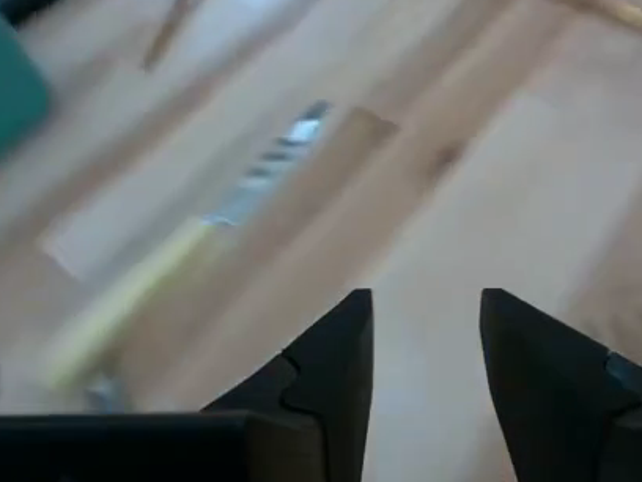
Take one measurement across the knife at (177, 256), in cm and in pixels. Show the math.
Actual size ≈ 21.8 cm
Opposite edges: (46, 383), (330, 110)
Apparent size = √((330 − 46)² + (383 − 110)²) = 394 px
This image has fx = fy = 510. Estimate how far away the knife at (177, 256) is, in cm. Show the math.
Distance = focal length × actual size ÷ apparent size = 510 × 21.8 ÷ 394 = 28.2 cm
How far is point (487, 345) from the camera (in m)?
0.100
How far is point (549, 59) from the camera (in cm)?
33.0
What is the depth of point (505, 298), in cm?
10.1
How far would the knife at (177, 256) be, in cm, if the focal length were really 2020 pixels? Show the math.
Distance = focal length × actual size ÷ apparent size = 2020 × 21.8 ÷ 394 = 111.8 cm
